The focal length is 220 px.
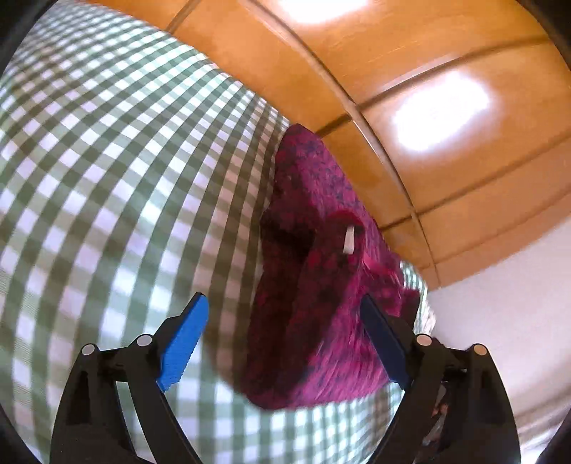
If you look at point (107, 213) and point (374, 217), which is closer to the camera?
point (107, 213)

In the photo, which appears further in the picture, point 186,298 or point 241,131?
point 241,131

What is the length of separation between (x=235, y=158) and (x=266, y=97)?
238 millimetres

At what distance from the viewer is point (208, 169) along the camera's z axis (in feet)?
0.686

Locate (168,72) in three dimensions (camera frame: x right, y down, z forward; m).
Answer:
(-0.158, -0.224, 0.207)

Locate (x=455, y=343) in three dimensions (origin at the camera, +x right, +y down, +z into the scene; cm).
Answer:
(95.1, 60.0, 83.7)

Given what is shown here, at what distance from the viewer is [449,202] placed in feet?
1.833

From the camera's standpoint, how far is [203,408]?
0.111m

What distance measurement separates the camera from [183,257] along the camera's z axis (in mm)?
156

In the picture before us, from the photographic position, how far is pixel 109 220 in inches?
4.59

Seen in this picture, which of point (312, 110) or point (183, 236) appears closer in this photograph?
point (183, 236)

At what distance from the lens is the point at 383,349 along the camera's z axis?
3.11 inches

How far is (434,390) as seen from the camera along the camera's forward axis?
0.044 meters

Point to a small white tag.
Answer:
(349, 240)

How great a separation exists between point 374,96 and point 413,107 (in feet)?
0.317

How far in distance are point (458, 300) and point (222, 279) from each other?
1357 millimetres

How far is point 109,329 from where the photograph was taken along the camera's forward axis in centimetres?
9.1

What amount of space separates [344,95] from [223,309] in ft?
1.444
